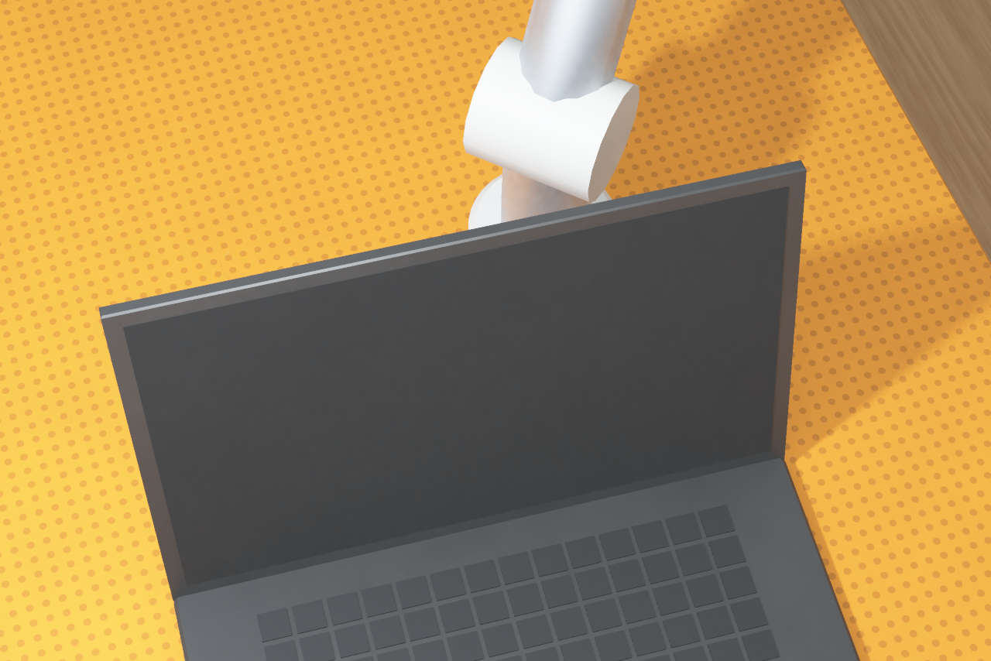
farther of the spot at column 263, row 380 and the spot at column 115, row 390:
The spot at column 115, row 390
farther of the spot at column 498, row 211 and the spot at column 491, row 353:
The spot at column 498, row 211
viewer distance to the spot at column 461, row 602:
110.8 centimeters
camera depth of the spot at column 16, row 484:
115.4 centimeters
camera depth of the spot at column 649, row 648:
109.6 centimeters
d(the spot at column 461, row 602, the spot at column 16, row 484):
26.0 centimeters
